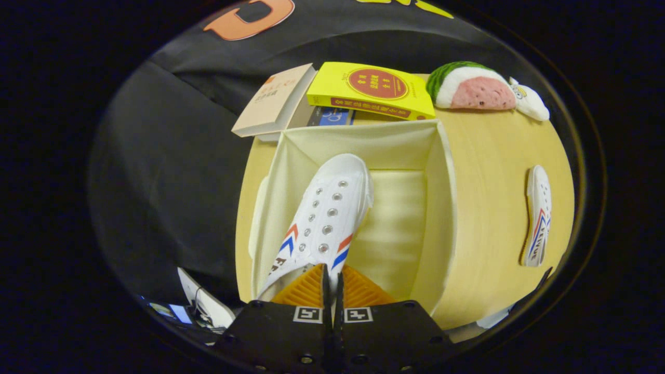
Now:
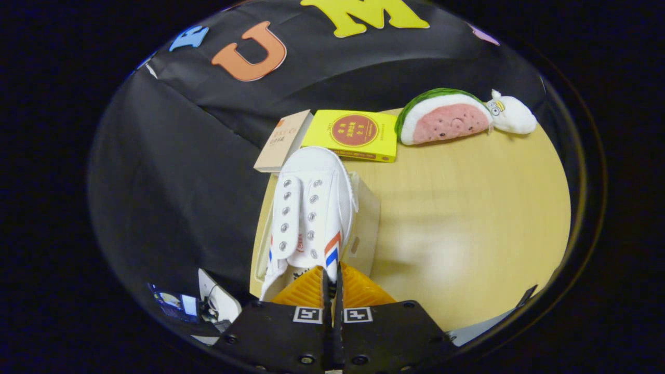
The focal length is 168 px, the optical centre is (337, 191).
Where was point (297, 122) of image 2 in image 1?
[296, 75]
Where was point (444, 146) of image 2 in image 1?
[478, 116]
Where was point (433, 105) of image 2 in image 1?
[474, 72]
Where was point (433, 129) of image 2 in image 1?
[474, 95]
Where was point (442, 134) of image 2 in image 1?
[482, 103]
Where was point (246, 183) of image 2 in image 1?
[221, 155]
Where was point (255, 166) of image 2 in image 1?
[234, 129]
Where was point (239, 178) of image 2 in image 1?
[212, 149]
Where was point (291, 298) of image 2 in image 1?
on the gripper
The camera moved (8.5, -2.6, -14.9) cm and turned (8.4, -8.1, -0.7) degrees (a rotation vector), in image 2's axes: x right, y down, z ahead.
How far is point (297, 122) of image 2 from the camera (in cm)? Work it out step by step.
In image 1: (296, 75)
Lens distortion: too large to triangulate
Depth by eye ≈ 53.8 cm
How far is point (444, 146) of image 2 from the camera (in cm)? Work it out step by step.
In image 1: (478, 116)
Lens distortion: too large to triangulate
Depth by eye ≈ 38.9 cm
